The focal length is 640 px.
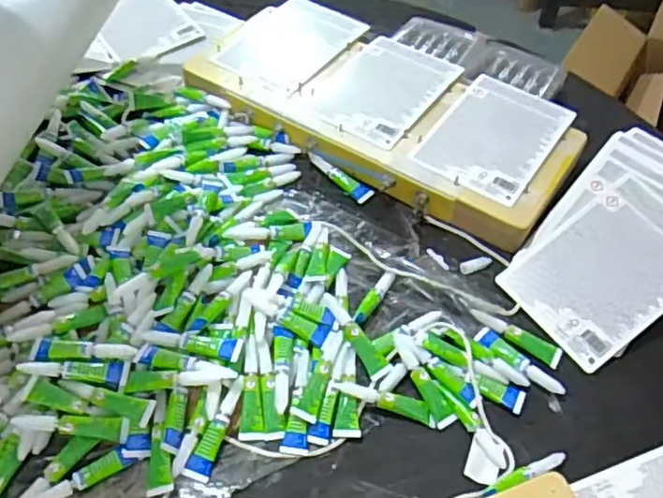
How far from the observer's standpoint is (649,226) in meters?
0.583

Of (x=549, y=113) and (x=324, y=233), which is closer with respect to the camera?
(x=324, y=233)

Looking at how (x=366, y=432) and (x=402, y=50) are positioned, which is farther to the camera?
(x=402, y=50)

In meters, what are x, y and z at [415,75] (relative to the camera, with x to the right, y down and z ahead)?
(0.094, -0.194, 0.719)

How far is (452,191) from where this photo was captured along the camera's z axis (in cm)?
62.2

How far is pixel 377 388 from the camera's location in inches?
20.40

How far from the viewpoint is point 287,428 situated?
1.613 ft

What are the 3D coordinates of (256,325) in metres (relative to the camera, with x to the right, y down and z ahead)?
(-0.062, 0.063, 0.529)

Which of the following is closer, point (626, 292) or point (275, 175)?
point (626, 292)

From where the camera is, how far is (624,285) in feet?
1.860

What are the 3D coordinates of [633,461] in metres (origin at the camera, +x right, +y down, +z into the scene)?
(0.230, 0.162, 0.490)

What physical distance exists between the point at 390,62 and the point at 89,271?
1.330 feet

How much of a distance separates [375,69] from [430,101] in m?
0.081

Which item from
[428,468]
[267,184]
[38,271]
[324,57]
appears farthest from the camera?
[324,57]

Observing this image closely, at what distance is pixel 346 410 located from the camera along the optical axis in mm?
503

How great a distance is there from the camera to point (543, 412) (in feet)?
1.691

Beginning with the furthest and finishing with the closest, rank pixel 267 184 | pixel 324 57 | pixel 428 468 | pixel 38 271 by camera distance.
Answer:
1. pixel 324 57
2. pixel 267 184
3. pixel 38 271
4. pixel 428 468

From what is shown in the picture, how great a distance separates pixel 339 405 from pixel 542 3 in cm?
216.7

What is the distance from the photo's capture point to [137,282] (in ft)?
1.790

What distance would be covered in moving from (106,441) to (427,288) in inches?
11.76

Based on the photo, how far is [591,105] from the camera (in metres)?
0.754

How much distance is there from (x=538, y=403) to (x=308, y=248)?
0.783ft

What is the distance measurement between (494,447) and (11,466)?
35.7 cm
